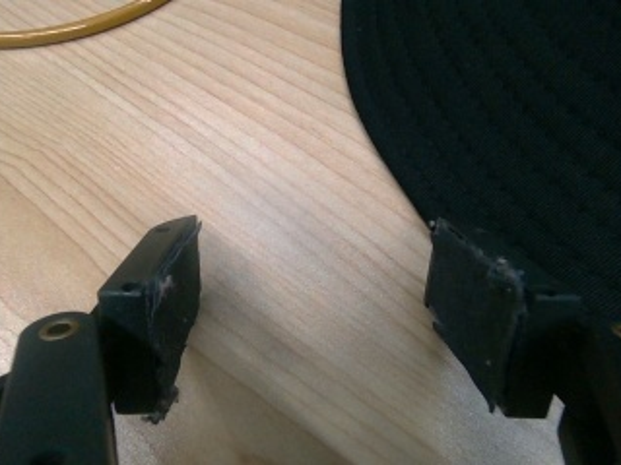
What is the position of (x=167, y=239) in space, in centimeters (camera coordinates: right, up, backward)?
(-2.8, -0.1, -8.2)

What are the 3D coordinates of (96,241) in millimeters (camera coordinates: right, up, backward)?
(-60, -2, -113)

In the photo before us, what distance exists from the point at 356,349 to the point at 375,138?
0.213 feet

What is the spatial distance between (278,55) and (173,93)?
4.1 centimetres

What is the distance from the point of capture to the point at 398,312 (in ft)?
0.36

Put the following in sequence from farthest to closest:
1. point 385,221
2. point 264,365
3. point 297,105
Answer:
1. point 297,105
2. point 385,221
3. point 264,365

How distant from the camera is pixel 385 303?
0.363ft

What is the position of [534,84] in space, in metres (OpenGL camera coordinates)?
(0.062, 0.042, -0.124)

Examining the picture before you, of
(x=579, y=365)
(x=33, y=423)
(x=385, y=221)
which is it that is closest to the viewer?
(x=33, y=423)

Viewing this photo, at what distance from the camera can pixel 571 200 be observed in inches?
4.43

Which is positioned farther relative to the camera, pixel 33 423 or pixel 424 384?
pixel 424 384

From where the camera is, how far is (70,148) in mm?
129

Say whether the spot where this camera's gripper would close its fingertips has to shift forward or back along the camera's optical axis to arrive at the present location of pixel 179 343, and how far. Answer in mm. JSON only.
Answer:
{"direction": "back", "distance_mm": 34}

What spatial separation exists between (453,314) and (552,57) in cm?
8.5

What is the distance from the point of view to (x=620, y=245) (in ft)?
0.35

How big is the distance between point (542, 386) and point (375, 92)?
9.9 centimetres

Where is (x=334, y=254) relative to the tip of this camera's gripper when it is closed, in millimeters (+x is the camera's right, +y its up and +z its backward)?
(8, 0, -4)

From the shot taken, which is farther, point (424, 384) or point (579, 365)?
point (424, 384)

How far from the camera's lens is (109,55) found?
0.15 metres

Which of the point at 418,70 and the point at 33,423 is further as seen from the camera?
the point at 418,70

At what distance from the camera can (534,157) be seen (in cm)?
11.8

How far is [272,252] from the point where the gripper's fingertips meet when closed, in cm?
1.0

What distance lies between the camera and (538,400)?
2.89 inches

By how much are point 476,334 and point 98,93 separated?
0.14 metres

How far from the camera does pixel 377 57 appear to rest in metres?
0.14

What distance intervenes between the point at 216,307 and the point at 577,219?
9.3 centimetres

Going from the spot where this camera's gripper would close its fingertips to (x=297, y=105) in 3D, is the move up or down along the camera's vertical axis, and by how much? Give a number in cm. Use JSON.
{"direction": "up", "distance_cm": 4.9}
